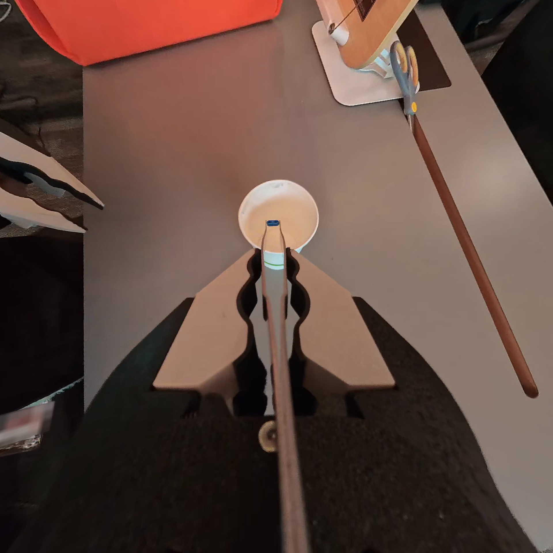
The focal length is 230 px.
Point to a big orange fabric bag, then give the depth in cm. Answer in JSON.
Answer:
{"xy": [149, 27], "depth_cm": 42.1}

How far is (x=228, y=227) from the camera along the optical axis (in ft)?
1.22

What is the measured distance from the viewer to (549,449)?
0.30 meters

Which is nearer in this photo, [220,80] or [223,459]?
[223,459]

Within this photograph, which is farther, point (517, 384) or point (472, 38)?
point (472, 38)

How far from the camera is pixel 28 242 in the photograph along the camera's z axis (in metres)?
0.38

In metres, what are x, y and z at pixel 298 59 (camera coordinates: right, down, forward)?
(0.043, -0.432, 0.462)

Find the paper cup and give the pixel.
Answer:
[278,215]

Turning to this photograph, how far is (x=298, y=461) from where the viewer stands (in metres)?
0.05

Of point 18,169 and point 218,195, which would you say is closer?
point 18,169

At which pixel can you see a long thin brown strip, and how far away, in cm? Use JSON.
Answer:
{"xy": [467, 239], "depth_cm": 36.9}

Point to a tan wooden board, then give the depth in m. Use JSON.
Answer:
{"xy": [368, 32], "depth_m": 0.299}

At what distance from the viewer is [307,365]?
69 mm

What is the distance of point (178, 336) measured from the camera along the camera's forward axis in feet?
0.25

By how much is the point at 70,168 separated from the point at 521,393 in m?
1.78

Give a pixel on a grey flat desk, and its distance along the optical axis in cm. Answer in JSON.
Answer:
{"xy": [179, 134], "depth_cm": 41.4}

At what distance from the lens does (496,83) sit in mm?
661

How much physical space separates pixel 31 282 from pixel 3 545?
31.4cm

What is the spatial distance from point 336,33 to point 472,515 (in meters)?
0.47

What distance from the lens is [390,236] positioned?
370 millimetres

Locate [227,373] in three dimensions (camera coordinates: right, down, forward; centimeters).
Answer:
(-1.4, 2.8, 6.7)

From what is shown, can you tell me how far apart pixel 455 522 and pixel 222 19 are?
2.265ft

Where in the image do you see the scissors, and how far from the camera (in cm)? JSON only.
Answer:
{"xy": [405, 77], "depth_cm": 40.3}
